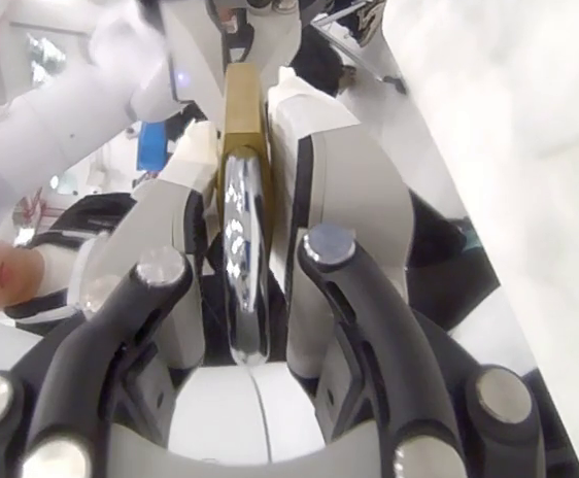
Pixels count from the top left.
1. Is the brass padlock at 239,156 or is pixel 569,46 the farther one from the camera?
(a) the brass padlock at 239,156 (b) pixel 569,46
(b) pixel 569,46
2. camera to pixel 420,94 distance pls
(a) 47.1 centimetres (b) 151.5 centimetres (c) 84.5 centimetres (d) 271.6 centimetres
(a) 47.1 centimetres
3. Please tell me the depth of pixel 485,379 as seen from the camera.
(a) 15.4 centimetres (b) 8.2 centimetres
(b) 8.2 centimetres
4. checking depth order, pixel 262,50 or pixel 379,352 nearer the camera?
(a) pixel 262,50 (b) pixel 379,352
(b) pixel 379,352
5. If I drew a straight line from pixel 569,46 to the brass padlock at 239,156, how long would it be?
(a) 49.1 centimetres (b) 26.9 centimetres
(b) 26.9 centimetres
